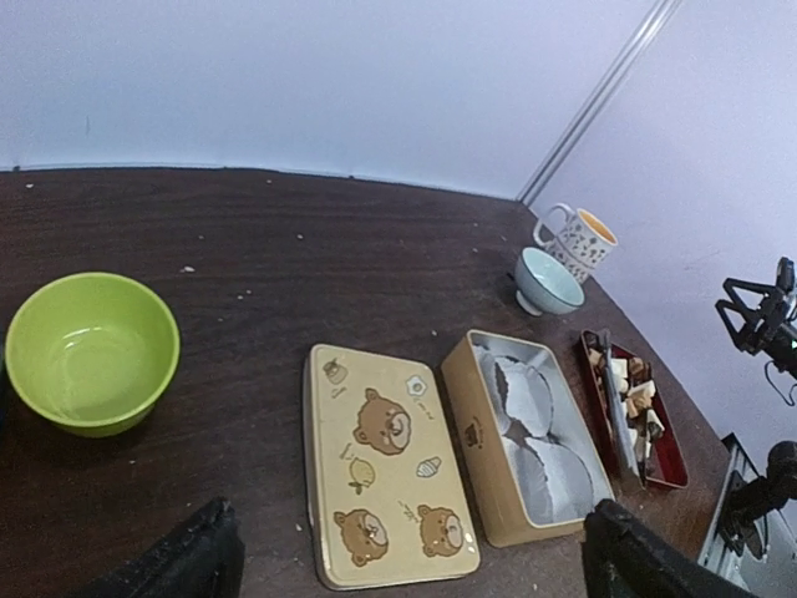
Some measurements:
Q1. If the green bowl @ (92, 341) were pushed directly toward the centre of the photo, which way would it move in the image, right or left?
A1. Right

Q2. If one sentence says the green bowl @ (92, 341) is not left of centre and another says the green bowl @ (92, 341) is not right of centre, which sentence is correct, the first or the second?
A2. The second

